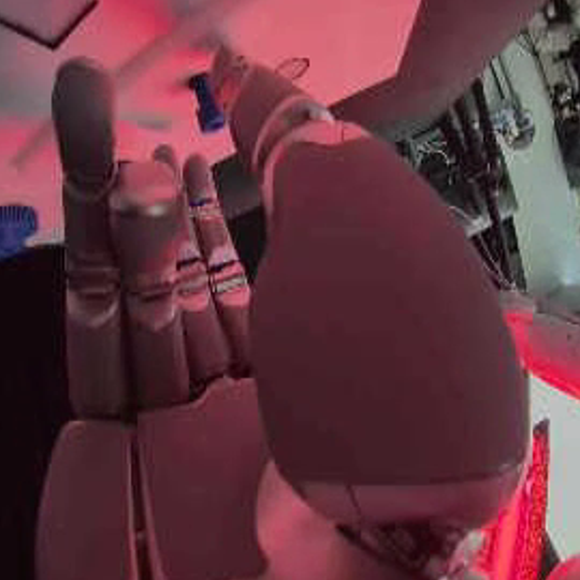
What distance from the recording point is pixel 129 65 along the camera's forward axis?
0.086m

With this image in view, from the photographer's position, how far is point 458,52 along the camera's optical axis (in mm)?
211

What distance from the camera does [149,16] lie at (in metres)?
0.069

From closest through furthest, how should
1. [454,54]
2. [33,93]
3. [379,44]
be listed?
1. [33,93]
2. [379,44]
3. [454,54]

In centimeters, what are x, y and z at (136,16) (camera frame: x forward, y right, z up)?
(6.6, -5.1, 6.8)

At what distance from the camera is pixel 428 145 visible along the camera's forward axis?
1.265 metres

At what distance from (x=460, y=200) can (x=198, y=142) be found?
4.959ft

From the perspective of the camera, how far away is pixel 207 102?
107 millimetres

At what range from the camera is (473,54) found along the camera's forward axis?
0.744 ft

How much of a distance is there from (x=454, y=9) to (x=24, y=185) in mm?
293

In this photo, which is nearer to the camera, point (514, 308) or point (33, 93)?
point (33, 93)

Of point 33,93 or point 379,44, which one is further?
point 379,44

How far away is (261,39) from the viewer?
0.334 feet

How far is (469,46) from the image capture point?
0.662 ft

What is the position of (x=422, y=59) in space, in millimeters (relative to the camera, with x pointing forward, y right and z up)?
(200, 118, 155)

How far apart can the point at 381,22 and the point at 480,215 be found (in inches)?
58.26

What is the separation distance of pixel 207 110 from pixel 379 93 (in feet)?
0.683

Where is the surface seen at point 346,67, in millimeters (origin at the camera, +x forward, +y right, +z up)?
(165, 39, 117)

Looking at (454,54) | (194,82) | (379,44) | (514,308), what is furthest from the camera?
(514,308)

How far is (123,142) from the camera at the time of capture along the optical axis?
13.5 centimetres

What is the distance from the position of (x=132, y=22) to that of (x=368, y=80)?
0.624ft

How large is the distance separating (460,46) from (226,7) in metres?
0.239

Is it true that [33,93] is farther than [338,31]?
No
